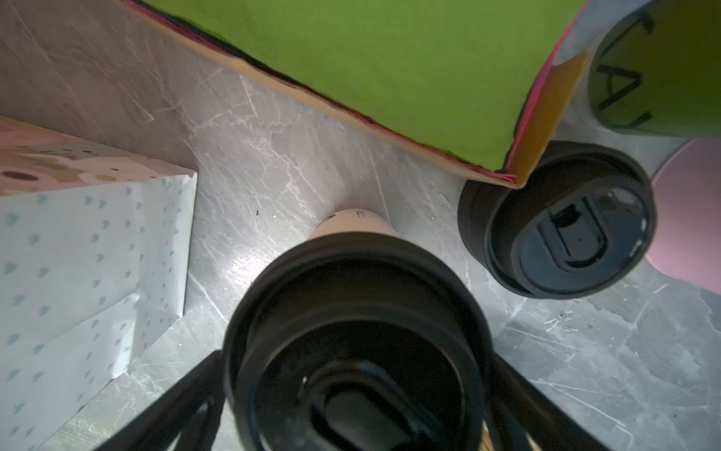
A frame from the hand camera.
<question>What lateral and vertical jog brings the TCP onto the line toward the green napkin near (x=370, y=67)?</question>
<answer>0.8 centimeters to the right, 9.5 centimeters up</answer>
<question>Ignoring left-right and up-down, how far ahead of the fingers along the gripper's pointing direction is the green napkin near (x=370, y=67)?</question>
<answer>8.0 centimeters</answer>
